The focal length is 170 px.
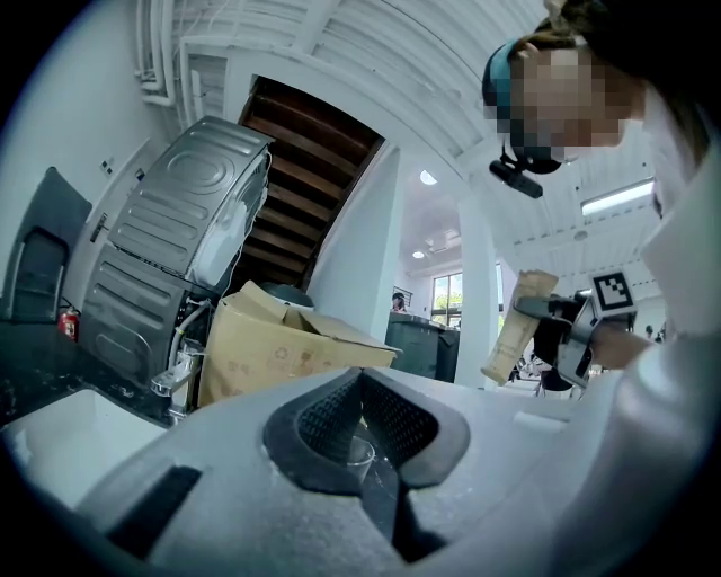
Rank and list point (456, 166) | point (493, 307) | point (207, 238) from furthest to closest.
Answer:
point (456, 166), point (493, 307), point (207, 238)

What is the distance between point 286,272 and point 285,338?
2120 mm

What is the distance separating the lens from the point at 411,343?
1.04m

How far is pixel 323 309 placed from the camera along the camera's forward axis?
1.48 meters

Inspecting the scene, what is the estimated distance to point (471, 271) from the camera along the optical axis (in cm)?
129.3

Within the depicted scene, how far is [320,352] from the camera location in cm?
41.8

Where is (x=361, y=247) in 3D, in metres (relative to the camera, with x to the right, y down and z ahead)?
(-0.001, -0.274, 1.235)

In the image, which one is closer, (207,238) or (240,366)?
(240,366)

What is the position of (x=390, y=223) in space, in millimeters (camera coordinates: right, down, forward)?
(174, -364, 979)

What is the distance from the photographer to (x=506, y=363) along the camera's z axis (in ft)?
0.69

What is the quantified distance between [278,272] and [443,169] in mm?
2339

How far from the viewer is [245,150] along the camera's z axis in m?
0.62

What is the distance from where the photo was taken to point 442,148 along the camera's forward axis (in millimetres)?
1192

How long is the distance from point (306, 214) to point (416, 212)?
3278 millimetres

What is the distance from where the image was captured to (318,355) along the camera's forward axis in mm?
415

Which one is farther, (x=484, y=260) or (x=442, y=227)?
(x=442, y=227)

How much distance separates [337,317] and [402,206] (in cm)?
88.0

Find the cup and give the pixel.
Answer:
[358,454]
